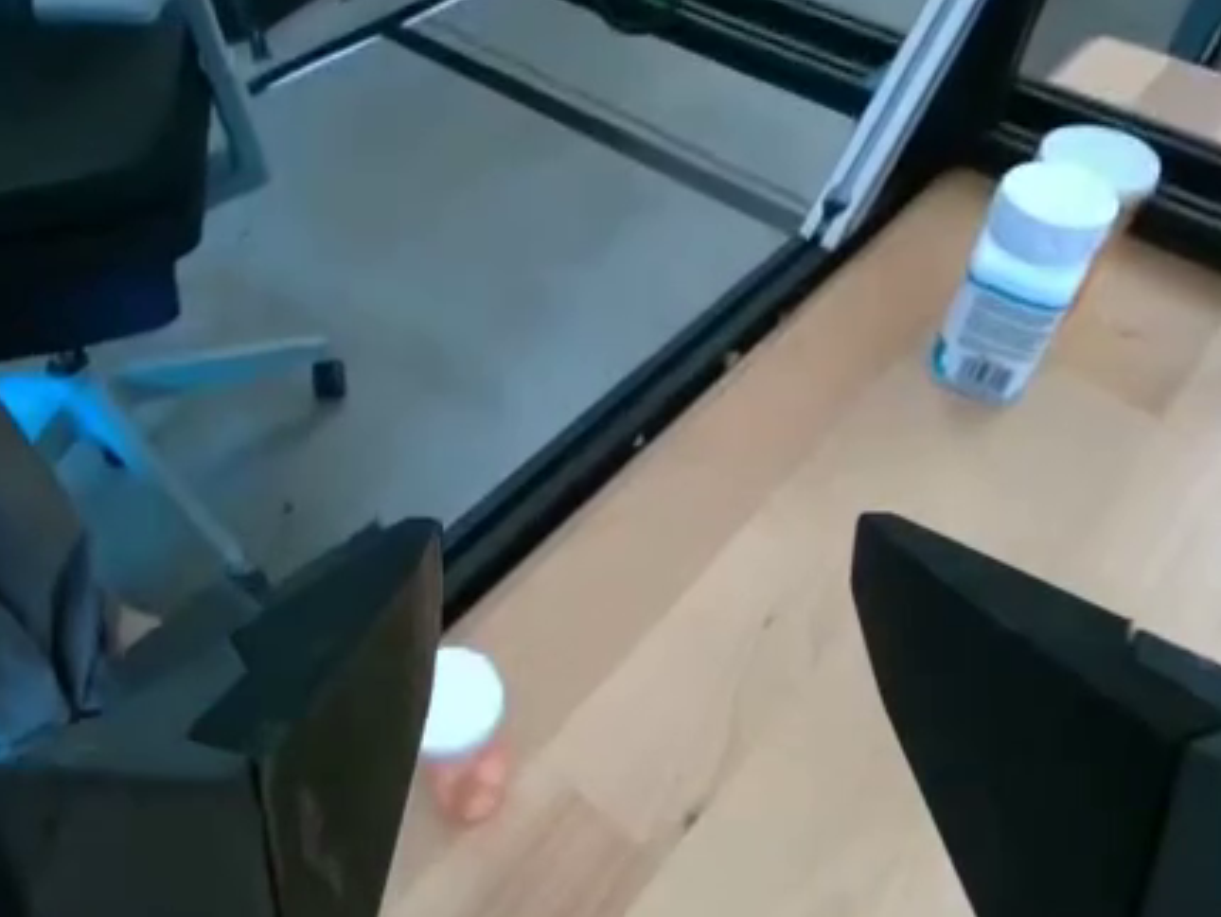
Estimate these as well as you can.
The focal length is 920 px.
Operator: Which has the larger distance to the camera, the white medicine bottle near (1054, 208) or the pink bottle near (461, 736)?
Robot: the white medicine bottle
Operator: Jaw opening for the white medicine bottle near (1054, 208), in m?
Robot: about 0.038 m
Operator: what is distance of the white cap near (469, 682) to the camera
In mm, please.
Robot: about 224 mm
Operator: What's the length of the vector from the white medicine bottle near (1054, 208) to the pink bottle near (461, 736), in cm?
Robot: about 26.2 cm
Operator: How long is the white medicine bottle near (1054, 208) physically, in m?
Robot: about 0.093 m
